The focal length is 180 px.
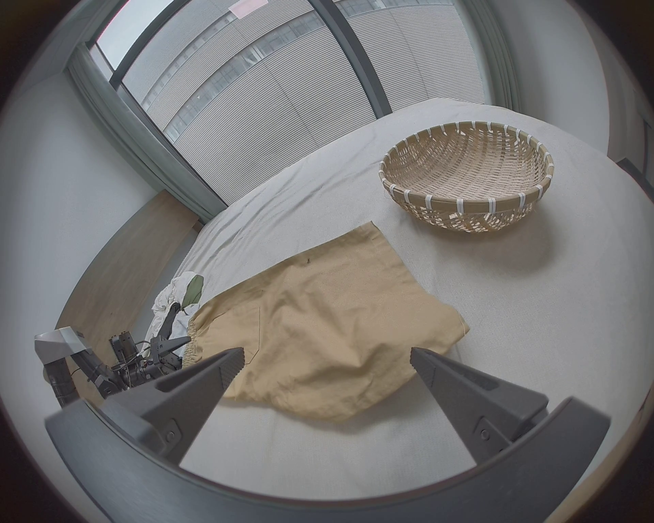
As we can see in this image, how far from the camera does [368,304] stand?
0.208m

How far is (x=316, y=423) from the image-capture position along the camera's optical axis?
16.0cm

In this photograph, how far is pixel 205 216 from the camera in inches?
50.06

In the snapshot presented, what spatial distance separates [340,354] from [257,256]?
0.382 m

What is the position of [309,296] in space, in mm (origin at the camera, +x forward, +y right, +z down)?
(270, -25, 52)

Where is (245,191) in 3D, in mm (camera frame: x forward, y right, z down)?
(1288, -645, -570)

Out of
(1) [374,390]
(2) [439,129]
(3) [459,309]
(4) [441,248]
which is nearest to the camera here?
(1) [374,390]

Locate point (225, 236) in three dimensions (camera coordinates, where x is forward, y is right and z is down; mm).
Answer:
(759, -472, -121)

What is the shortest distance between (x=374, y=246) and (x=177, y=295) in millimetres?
727

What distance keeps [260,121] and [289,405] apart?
4.687ft

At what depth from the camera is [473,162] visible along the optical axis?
25.8 centimetres

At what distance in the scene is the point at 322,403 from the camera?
0.150m

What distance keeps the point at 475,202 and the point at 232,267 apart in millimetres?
584

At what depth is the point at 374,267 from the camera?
25.5cm

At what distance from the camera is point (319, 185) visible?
550 millimetres

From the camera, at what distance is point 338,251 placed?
309mm

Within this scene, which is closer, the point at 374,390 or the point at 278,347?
the point at 374,390

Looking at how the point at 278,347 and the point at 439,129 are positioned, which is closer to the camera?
the point at 278,347

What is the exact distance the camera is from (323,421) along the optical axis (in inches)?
6.24

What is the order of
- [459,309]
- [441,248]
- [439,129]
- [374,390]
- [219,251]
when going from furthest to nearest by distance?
[219,251]
[439,129]
[441,248]
[459,309]
[374,390]

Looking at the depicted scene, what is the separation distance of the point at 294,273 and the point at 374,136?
0.700 m

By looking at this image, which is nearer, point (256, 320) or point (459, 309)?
point (459, 309)

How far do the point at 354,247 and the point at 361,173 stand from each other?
0.926 feet
